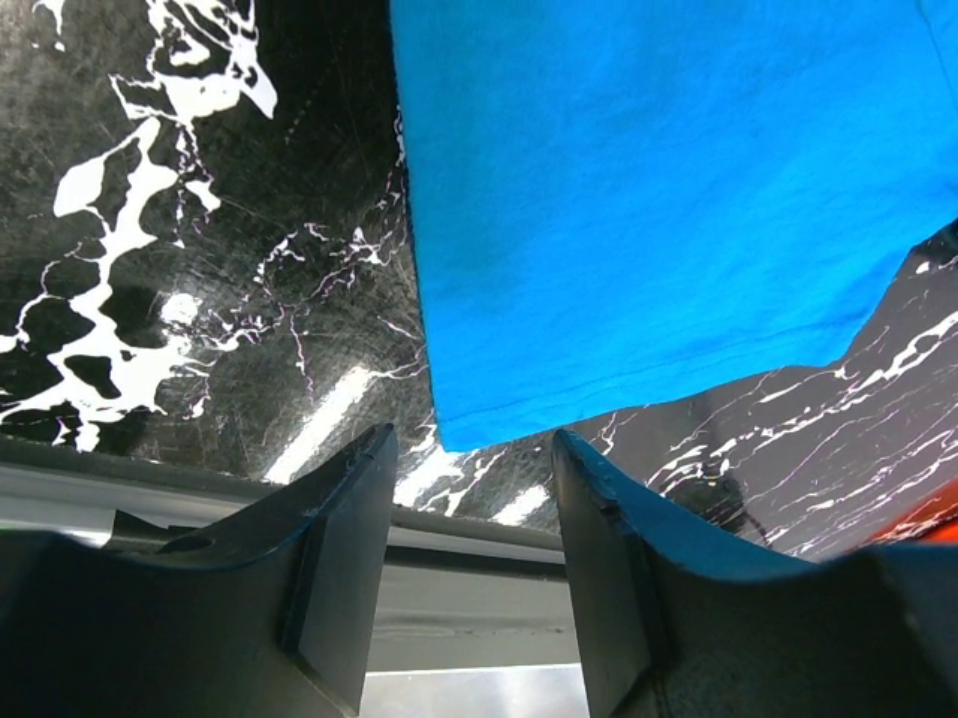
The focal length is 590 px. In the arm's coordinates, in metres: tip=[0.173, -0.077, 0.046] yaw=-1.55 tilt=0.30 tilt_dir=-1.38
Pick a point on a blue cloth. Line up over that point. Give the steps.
Blue cloth: pixel (669, 195)
Spot straight below the gripper: (438, 341)
Gap right in the picture ≈ 0.066 m
Gap up in the picture ≈ 0.039 m
Picture right, in the arm's axes = (cos(yaw), sin(yaw)) = (cos(-1.55), sin(-1.55)) = (0.021, -1.000)
Picture up, in the arm's axes = (-sin(yaw), cos(yaw)) = (1.000, 0.021)
Move = gap right × picture right + gap up × picture up = 0.066 × (0.021, -1.000) + 0.039 × (1.000, 0.021) = (0.040, -0.065) m
Target = tip + move = (0.173, -0.077) + (0.040, -0.065) = (0.213, -0.142) m
Length of the move = √(0.040² + (-0.065)²) = 0.076 m
Lined up to begin with (within 0.02 m)? 0.076 ≥ 0.02, so no
